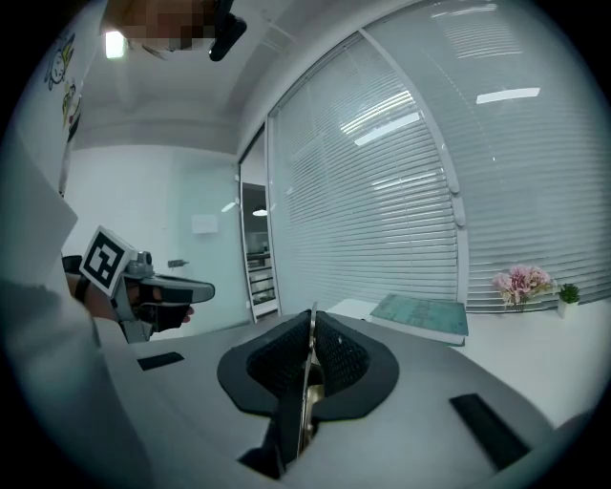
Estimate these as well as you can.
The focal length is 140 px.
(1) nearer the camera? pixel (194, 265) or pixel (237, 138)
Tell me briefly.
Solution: Pixel (194, 265) sits closer.
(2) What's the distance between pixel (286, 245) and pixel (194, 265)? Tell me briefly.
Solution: Around 4.1 ft.
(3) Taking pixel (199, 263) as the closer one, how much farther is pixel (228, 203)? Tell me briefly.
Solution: It's 1.1 ft deeper.
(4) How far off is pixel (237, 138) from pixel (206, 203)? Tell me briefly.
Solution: ~4.1 ft
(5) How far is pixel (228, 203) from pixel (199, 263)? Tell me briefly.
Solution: Around 2.8 ft, point to point.
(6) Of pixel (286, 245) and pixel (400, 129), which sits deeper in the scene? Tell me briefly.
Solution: The farther one is pixel (286, 245).
